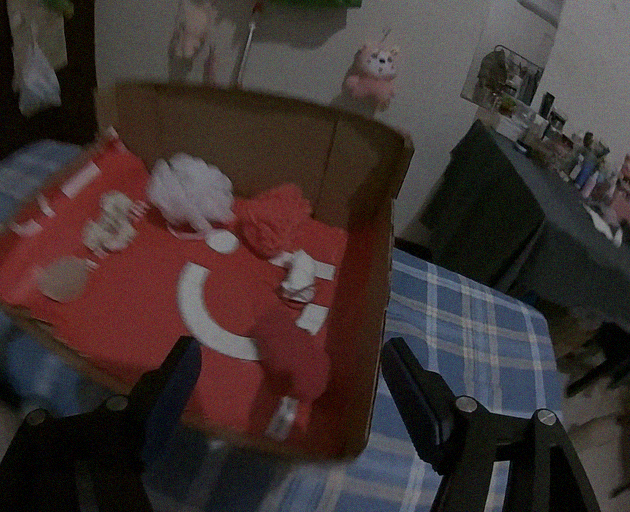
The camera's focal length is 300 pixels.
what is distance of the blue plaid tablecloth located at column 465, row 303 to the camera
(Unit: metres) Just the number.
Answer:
0.322
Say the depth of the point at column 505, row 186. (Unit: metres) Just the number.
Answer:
0.691
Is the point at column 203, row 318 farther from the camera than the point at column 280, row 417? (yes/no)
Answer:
Yes.
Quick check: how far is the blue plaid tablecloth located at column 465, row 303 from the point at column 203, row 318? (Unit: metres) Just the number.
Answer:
0.281
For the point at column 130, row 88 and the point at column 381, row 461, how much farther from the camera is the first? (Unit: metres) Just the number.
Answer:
0.086
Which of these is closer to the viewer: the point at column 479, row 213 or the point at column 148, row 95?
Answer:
point at column 148, row 95
